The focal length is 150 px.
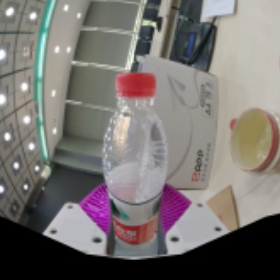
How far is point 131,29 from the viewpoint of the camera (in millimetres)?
3977

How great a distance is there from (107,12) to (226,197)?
5.78 metres

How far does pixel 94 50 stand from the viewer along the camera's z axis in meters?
4.16

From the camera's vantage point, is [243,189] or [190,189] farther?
[190,189]

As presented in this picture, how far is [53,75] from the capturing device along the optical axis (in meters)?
3.18

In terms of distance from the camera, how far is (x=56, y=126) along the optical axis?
14.099 ft

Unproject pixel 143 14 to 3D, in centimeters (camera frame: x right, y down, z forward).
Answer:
(15.6, -409.3, 356.1)

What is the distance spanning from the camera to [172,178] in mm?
330

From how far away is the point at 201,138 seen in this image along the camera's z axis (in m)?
0.34

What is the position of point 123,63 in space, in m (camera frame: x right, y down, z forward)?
(-0.555, -2.519, 4.436)

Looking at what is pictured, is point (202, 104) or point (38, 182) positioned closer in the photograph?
point (202, 104)

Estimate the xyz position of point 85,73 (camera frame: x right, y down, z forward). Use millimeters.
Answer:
(-1857, -2229, 4460)

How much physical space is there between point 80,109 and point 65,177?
243.2 centimetres

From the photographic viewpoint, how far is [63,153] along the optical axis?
4.41m

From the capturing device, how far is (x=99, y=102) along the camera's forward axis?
15.998 feet

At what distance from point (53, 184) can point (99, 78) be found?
11.960 ft

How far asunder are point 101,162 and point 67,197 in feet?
5.31

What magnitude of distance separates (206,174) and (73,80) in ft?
17.36

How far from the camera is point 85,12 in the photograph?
135.94 inches

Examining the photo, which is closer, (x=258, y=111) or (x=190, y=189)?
(x=258, y=111)

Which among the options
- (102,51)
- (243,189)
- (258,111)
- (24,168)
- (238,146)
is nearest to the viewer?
(258,111)

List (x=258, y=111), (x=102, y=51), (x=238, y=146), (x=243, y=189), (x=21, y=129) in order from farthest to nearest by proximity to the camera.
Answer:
(x=102, y=51) → (x=21, y=129) → (x=243, y=189) → (x=238, y=146) → (x=258, y=111)

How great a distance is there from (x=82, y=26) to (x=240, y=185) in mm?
5781
